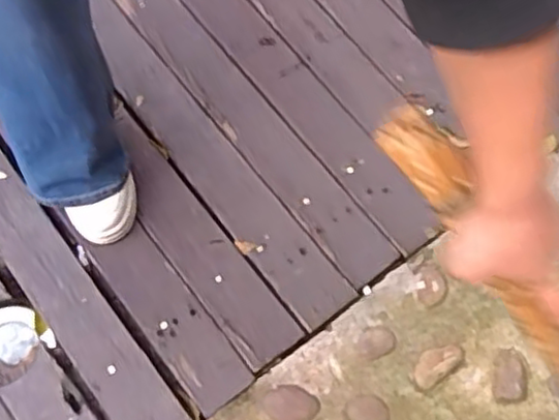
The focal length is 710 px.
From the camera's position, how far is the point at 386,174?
3.511 feet

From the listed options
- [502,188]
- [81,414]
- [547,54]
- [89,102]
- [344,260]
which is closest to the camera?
[547,54]

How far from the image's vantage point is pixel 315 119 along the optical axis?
1.095m

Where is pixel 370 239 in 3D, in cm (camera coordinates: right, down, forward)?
(13.0, 4.2, 102.4)

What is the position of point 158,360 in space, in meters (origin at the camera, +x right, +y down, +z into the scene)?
(-0.162, 0.202, 0.944)

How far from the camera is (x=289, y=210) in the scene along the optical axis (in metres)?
1.027

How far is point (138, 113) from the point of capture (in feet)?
3.503

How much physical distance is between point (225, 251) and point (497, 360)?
0.395 metres

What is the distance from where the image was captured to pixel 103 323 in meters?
0.955

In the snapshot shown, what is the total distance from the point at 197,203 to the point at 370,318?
0.293 m

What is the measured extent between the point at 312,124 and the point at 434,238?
0.250 metres

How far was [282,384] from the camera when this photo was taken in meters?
0.939

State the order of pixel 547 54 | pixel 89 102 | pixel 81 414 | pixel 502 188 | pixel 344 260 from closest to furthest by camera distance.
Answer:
pixel 547 54 → pixel 502 188 → pixel 89 102 → pixel 81 414 → pixel 344 260

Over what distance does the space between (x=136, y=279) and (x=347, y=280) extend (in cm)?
29.4

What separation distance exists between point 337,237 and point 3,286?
0.477 m

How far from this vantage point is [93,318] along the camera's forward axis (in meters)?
0.958

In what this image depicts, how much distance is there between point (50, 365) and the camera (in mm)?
940

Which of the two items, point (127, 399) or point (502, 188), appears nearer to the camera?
point (502, 188)

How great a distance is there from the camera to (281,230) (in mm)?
1013

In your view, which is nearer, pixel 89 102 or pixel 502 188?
pixel 502 188

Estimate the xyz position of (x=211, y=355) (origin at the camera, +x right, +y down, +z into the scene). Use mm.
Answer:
(-92, 195, 951)

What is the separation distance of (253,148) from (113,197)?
8.90 inches

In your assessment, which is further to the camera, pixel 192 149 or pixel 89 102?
pixel 192 149
